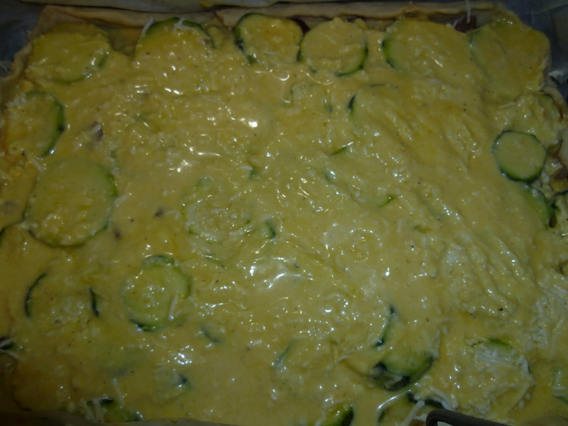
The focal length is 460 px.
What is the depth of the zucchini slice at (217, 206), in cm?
30.5
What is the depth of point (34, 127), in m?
0.317
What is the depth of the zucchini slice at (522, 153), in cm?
31.5
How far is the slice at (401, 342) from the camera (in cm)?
28.3
